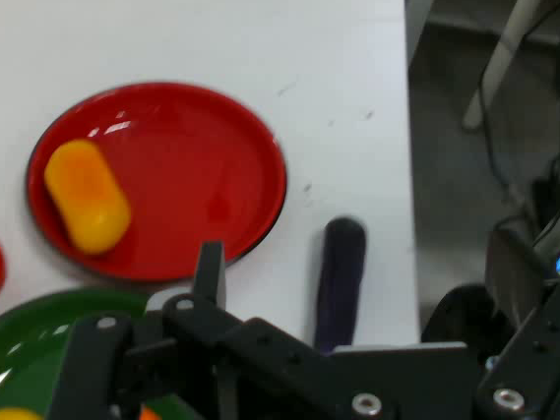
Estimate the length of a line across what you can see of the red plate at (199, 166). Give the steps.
Real span ≈ 23.3 cm
Edge pixels: (28, 197), (283, 165)
Apparent span = sqrt((283 - 28)^2 + (197 - 165)^2) = 257 px
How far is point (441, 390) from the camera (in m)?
0.10
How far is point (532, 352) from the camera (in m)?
0.10
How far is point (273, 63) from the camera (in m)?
0.70
